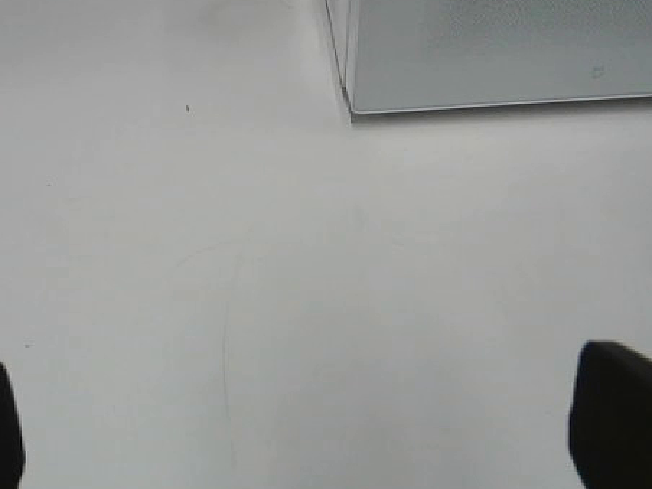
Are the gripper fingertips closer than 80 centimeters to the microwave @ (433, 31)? yes
